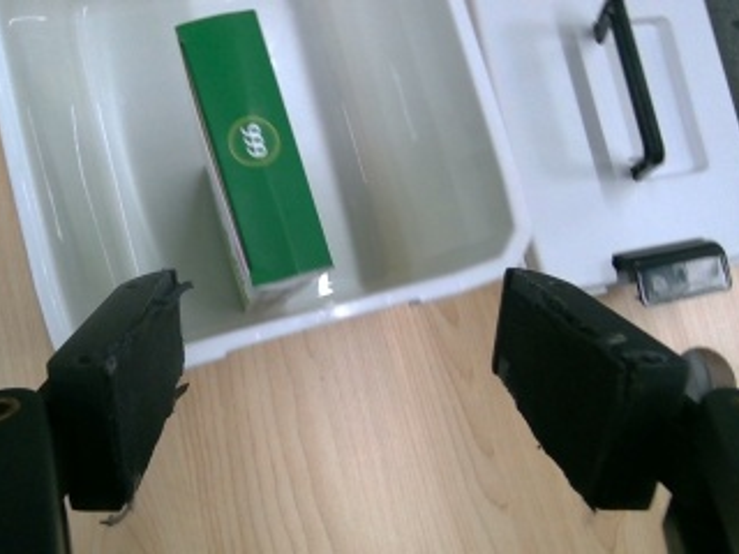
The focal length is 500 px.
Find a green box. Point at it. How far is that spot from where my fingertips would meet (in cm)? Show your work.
Where the fingertips would meet: pixel (339, 305), depth ~ 11.2 cm
Green box: pixel (269, 211), depth ~ 15.7 cm
Forward = object depth - fingertip depth = 15.7 - 11.2 = 4.5 cm
Right of the fingertips ~ -1.8 cm
Down from the fingertips ~ -2.7 cm
Straight-line distance = sqrt(forward**2 + right**2 + down**2) = sqrt(4.5**2 + (-1.8)**2 + (-2.7)**2) = 5.5 cm
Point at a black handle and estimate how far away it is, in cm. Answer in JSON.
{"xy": [647, 128], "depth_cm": 28.0}
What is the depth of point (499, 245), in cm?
19.8
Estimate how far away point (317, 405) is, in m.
0.297
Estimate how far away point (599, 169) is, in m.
0.312
